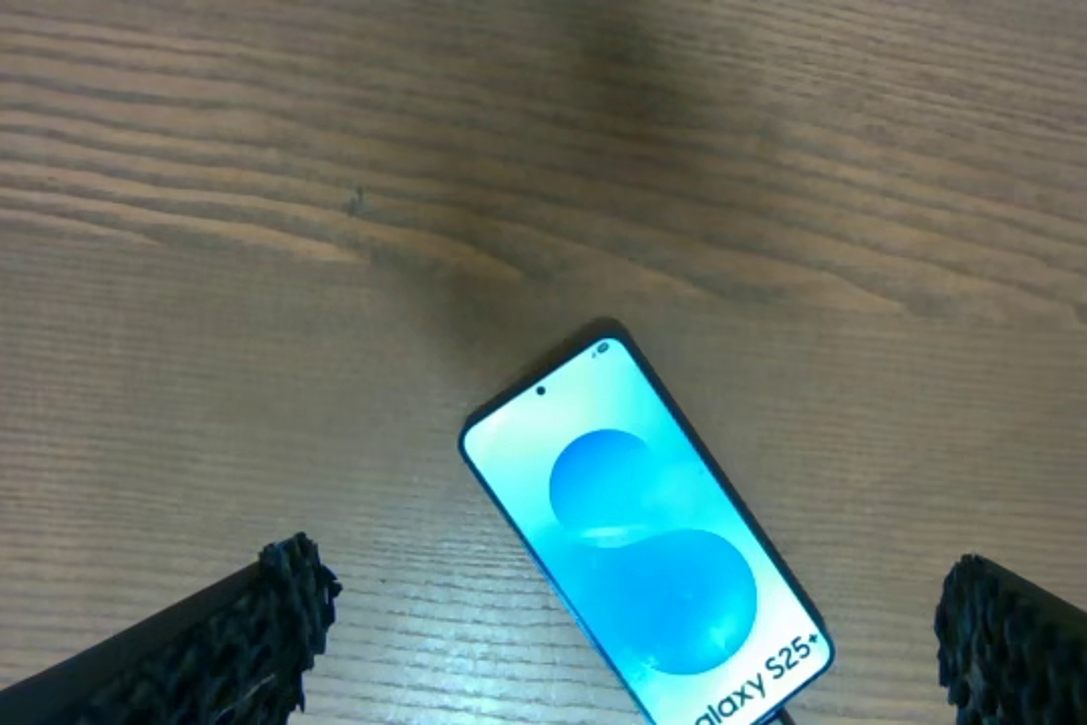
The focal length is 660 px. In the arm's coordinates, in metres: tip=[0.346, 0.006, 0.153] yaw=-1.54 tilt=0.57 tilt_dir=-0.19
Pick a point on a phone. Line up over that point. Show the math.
Phone: pixel (594, 466)
Where the gripper would land: (575, 492)
Offset right in the picture ~ 0.007 m
Offset up in the picture ~ 0.010 m
Picture right, in the arm's axes = (cos(yaw), sin(yaw)) = (cos(-1.54), sin(-1.54)) = (0.031, -1.000)
Picture up, in the arm's axes = (-sin(yaw), cos(yaw)) = (1.000, 0.031)
Move = offset right * picture right + offset up * picture up = 0.007 * (0.031, -1.000) + 0.010 * (1.000, 0.031) = (0.010, -0.007) m
Target = tip + move = (0.346, 0.006) + (0.010, -0.007) = (0.356, -0.001) m
Distance to move = sqrt(0.010**2 + (-0.007)**2) = 0.012 m
Lined up before moving (within 0.02 m)? 0.012 < 0.02, so yes
